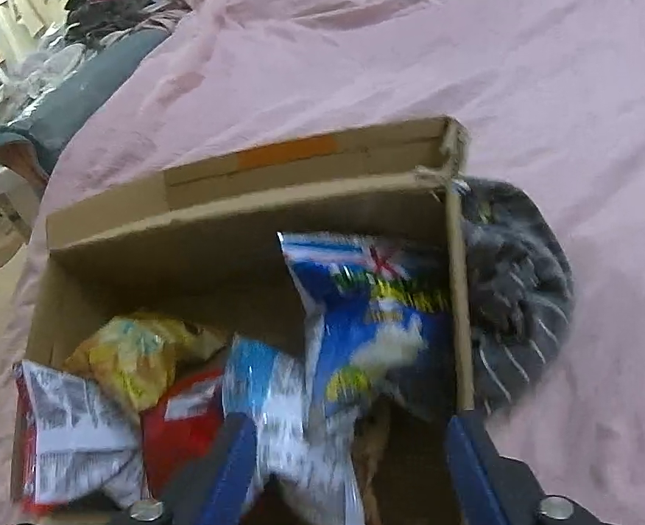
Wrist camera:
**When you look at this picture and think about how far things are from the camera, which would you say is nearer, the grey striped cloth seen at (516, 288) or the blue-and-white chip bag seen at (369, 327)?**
blue-and-white chip bag

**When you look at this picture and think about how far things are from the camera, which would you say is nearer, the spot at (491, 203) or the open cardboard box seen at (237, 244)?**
open cardboard box seen at (237, 244)

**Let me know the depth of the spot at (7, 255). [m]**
1.859

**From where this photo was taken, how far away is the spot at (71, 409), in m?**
0.249

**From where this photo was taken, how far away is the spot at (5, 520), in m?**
0.277

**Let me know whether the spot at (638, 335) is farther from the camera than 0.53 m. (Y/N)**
N

